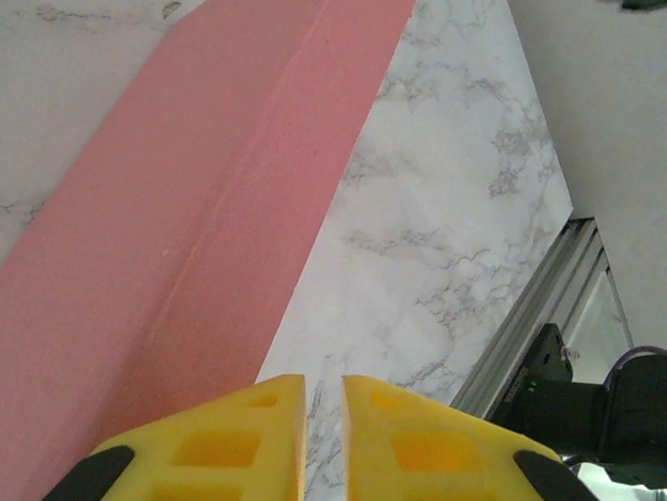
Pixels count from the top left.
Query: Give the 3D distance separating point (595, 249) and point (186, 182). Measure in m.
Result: 0.638 m
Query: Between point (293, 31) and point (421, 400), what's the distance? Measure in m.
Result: 0.098 m
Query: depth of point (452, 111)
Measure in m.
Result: 0.415 m
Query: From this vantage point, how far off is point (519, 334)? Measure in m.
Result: 0.456 m
